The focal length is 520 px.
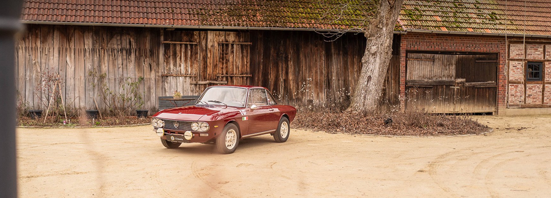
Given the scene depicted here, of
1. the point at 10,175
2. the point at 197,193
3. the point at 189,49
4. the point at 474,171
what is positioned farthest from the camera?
the point at 189,49

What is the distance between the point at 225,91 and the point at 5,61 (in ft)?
31.7

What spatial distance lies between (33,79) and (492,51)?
1602 centimetres

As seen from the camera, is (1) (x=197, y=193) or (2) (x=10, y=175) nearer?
(2) (x=10, y=175)

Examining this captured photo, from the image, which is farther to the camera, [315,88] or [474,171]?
[315,88]

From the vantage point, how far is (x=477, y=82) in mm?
19516

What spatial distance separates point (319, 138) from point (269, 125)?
5.73 ft

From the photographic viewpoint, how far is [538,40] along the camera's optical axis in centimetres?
2010

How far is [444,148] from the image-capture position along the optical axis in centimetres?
1059

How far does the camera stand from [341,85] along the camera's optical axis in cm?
1843

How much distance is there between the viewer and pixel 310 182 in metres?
7.09

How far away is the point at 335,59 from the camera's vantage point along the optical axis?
60.1 ft

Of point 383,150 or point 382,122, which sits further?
point 382,122

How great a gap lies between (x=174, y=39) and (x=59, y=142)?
22.3 ft

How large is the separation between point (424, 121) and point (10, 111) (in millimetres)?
13530

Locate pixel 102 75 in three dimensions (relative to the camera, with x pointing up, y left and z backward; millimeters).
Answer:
(746, 5414, -16343)

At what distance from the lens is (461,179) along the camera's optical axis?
730cm

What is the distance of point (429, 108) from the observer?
19.1 meters

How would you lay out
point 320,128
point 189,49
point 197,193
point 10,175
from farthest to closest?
point 189,49 → point 320,128 → point 197,193 → point 10,175

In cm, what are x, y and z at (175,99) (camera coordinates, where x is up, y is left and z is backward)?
(-2, 310, -1609)

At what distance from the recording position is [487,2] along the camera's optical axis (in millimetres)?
20761

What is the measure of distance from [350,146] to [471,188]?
14.2 feet

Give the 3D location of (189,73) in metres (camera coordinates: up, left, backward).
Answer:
(0.84, 2.84, -17.09)
